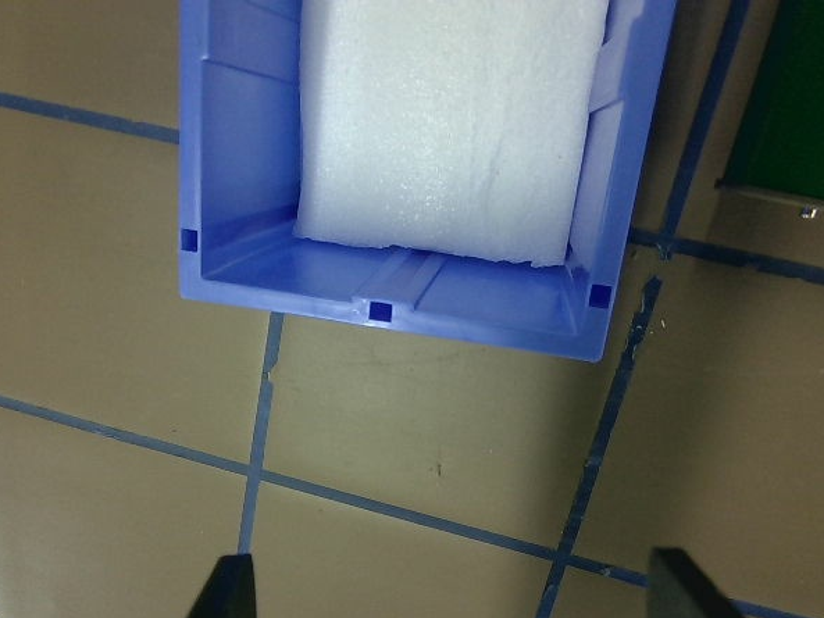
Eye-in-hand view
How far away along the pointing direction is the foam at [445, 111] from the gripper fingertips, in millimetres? 226 millimetres
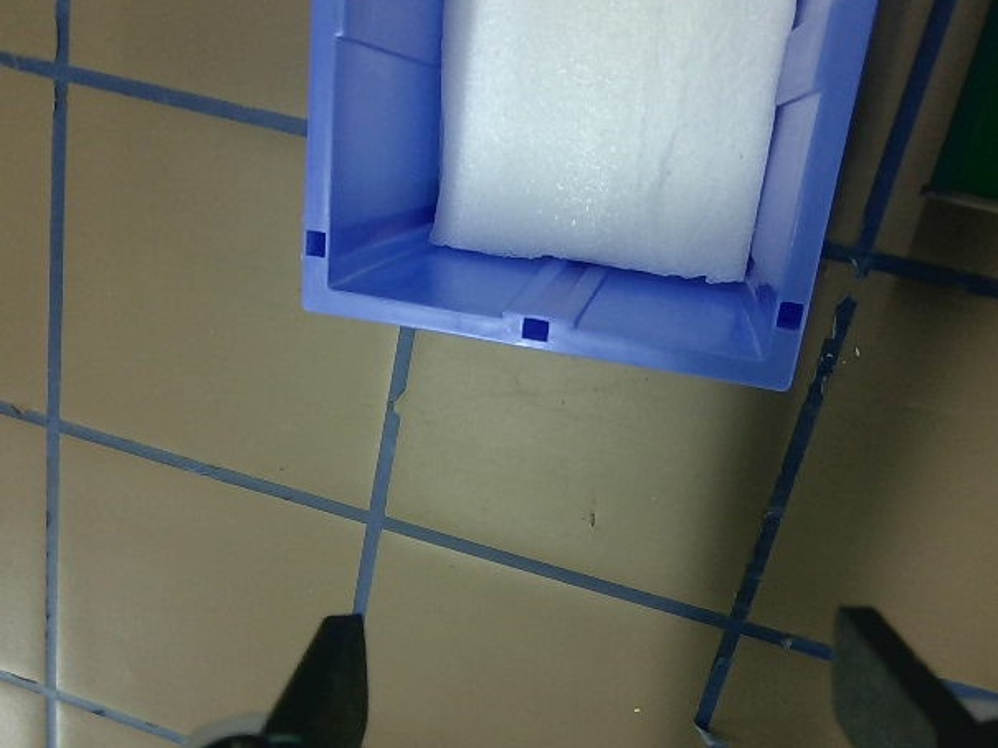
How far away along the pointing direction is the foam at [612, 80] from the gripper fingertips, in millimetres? 235 millimetres
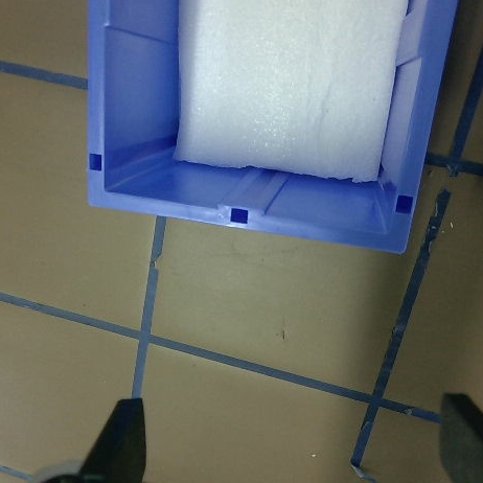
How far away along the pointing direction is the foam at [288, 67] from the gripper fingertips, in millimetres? 227 millimetres
